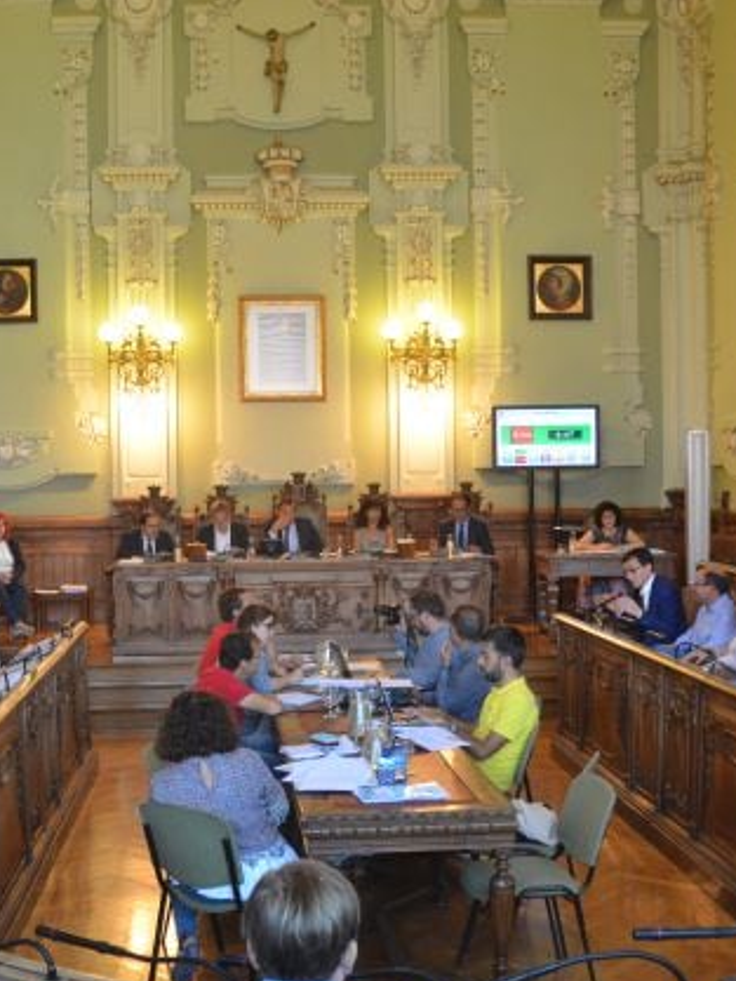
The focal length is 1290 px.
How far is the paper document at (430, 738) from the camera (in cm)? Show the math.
Endpoints: (399, 738), (463, 739)
Physical size ≈ 26.1 cm
Size in pixels = √((463 - 399)² + (739 - 738)²) = 64 px
Depth = focal length · physical size / size in pixels = 1290 · 26.1 / 64 = 526.1 cm
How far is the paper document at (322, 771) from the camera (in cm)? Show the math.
Endpoints: (285, 774), (372, 773)
Physical size ≈ 30.9 cm
Size in pixels = √((372 - 285)² + (774 - 773)²) = 87 px
Depth = focal length · physical size / size in pixels = 1290 · 30.9 / 87 = 458.2 cm
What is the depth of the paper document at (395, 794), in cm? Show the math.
Endpoints: (354, 795), (446, 791)
Physical size ≈ 30.8 cm
Size in pixels = √((446 - 354)² + (795 - 791)²) = 92 px
Depth = focal length · physical size / size in pixels = 1290 · 30.8 / 92 = 431.9 cm
